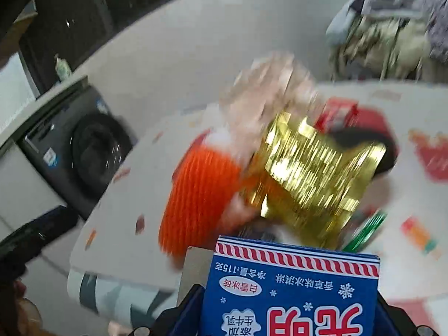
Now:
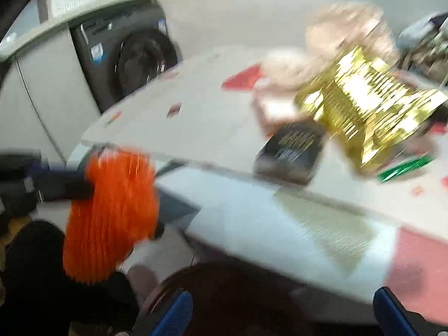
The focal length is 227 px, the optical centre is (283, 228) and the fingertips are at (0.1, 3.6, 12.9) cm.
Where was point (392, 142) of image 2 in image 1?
[337, 227]
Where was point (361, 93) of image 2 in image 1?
[295, 178]
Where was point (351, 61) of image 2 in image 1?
[277, 137]
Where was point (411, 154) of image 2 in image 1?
[363, 219]
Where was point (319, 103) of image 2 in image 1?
[261, 196]
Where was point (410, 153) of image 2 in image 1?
[362, 217]
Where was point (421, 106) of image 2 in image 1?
[359, 174]
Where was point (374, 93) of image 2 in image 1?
[308, 172]
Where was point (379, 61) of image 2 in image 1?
[304, 124]
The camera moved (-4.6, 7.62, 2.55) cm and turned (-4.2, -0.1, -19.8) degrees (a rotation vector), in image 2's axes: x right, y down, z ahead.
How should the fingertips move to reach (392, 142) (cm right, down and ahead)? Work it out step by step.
In image 1: (337, 227)
Lens distortion: too large to triangulate
Depth ≈ 17.1 cm
Right of the camera ≈ 9.5 cm
Down from the camera ≈ -7.5 cm
Offset = (right, down, depth) - fingertips = (9.5, -7.5, 17.1) - (0.1, 3.6, 12.9) = (9.4, -11.1, 4.2) cm
Between the fingers? no
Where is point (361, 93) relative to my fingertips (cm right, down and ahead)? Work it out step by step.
In image 1: (295, 178)
Lens distortion: too large to triangulate
Depth ≈ 18.3 cm
Right of the camera ≈ 7.5 cm
Down from the camera ≈ -13.1 cm
Offset = (right, down, depth) - fingertips = (7.5, -13.1, 18.3) - (0.1, 3.6, 12.9) = (7.4, -16.7, 5.4) cm
Between the fingers? no
